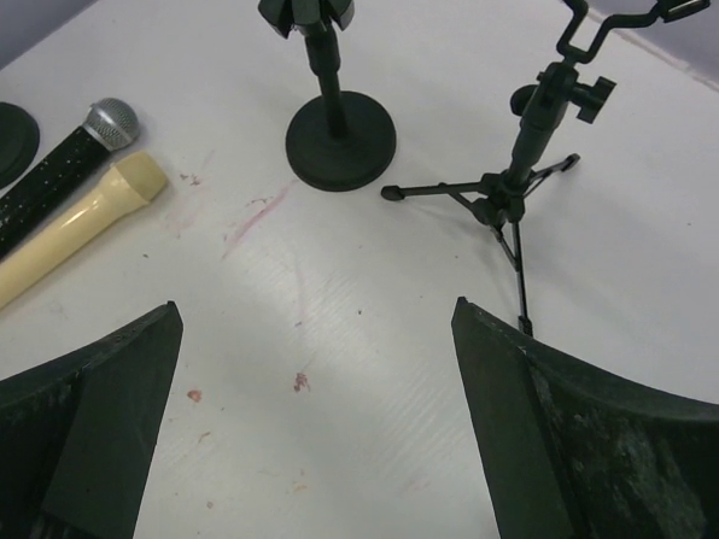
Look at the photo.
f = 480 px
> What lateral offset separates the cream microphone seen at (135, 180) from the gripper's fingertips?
7.1 inches left
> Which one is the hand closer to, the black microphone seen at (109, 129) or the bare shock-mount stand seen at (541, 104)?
The bare shock-mount stand
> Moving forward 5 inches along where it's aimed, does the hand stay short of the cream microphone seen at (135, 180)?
Yep
